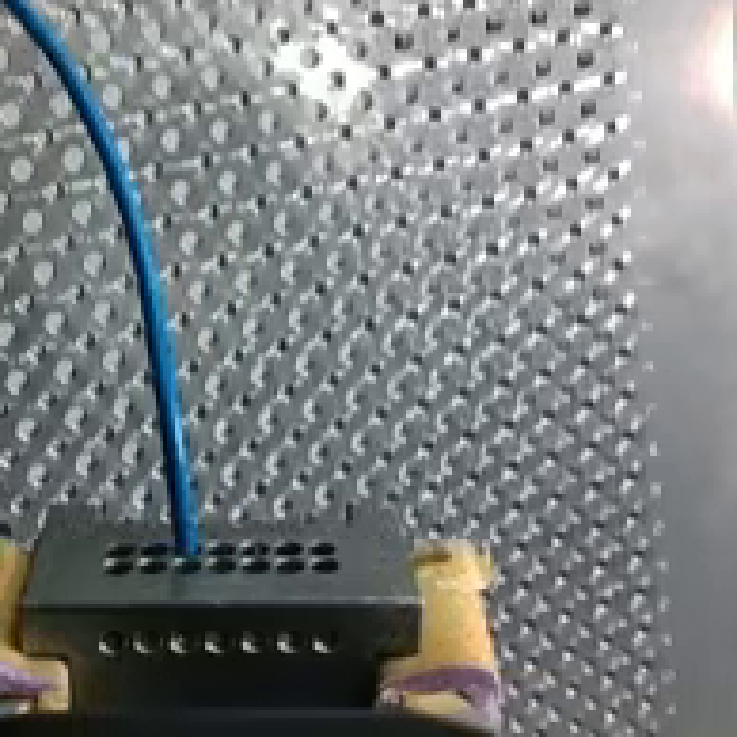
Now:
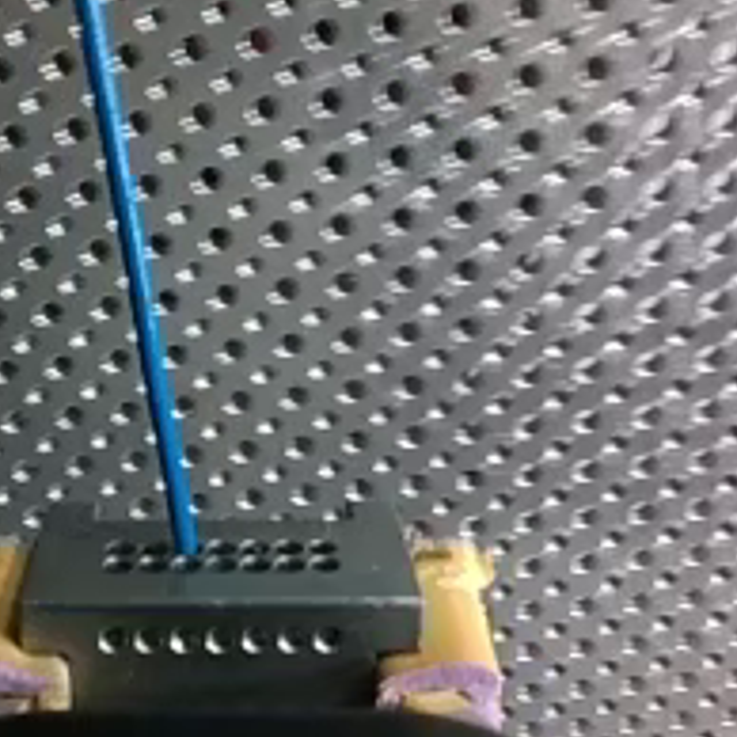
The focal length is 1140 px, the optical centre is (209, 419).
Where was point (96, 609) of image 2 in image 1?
moved
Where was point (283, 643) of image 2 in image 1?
moved
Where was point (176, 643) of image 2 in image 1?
moved
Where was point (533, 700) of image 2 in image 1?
out of view
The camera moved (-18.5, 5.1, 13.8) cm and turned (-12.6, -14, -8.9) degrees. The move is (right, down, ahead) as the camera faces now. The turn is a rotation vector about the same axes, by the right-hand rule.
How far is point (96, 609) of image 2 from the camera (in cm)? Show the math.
In image 1: it moved, so can't triangulate
Depth: about 11.4 cm
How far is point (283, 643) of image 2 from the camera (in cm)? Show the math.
In image 1: it moved, so can't triangulate
Depth: about 11.5 cm
